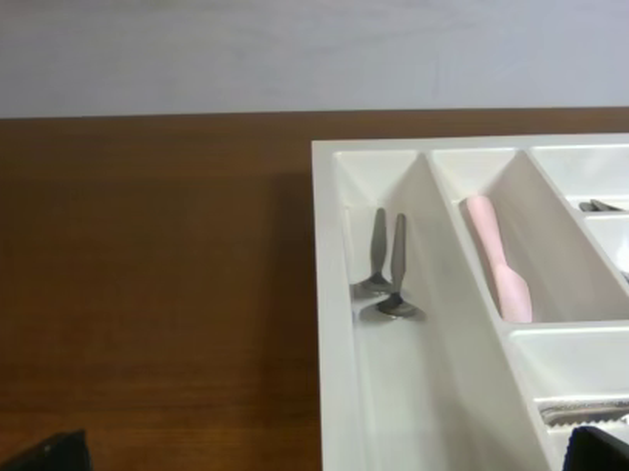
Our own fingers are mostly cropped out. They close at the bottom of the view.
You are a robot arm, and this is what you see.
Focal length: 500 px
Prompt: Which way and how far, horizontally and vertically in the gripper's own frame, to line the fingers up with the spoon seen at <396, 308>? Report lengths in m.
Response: right 0.043 m, down 0.091 m

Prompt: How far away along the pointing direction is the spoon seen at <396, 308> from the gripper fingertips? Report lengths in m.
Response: 0.219 m

